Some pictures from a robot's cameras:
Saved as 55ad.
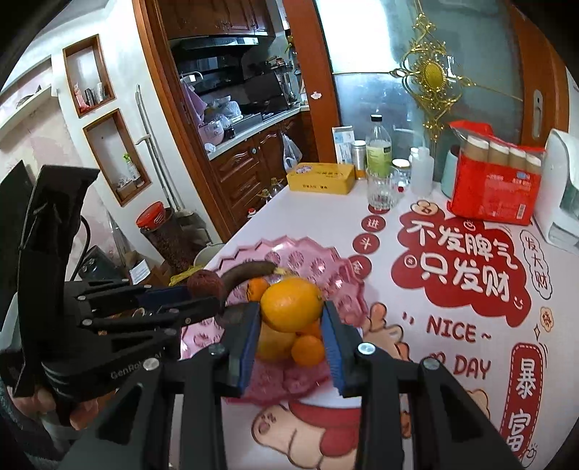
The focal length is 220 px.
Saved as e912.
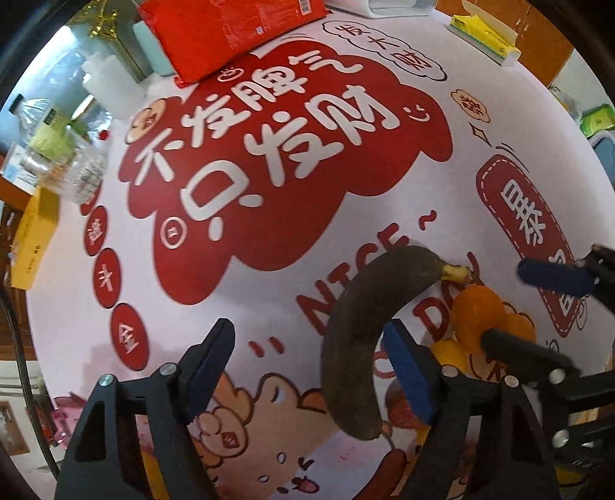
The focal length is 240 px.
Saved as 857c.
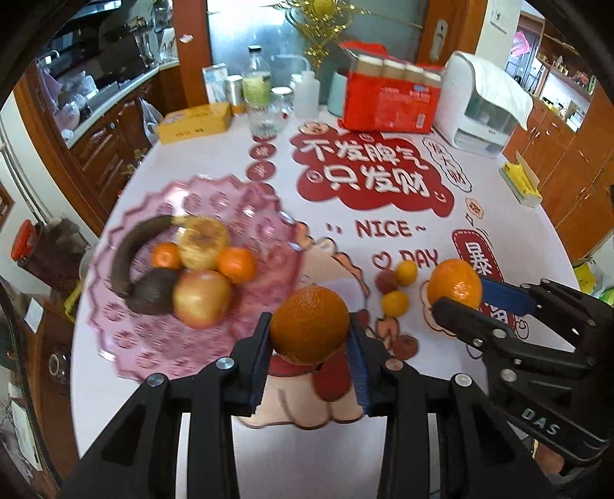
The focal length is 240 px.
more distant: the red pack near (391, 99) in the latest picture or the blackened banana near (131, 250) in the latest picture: the red pack
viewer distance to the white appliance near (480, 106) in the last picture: 39.4 cm
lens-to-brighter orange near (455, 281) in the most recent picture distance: 12.4 cm
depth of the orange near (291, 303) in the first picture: 11.0 cm
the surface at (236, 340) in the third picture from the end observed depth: 8.7 cm
